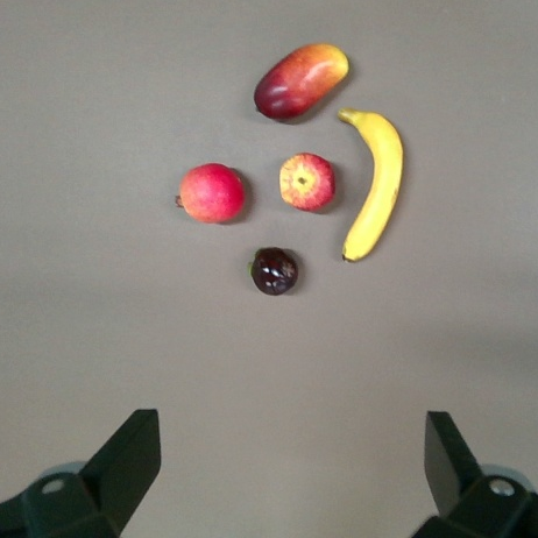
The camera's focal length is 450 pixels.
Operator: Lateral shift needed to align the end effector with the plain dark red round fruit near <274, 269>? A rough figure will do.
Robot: Close to 5 cm left.
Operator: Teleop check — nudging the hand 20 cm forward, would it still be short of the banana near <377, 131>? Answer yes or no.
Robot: Yes.
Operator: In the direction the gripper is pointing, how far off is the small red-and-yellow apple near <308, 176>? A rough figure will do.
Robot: Around 38 cm to go.
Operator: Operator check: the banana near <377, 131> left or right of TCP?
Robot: Right!
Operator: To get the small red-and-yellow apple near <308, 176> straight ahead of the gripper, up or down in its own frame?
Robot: Shift up.
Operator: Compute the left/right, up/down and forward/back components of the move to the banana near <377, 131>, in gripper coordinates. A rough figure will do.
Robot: Shift 8 cm right, 19 cm up and 39 cm forward.
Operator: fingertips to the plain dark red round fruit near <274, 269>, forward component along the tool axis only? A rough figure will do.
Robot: 40 cm more.
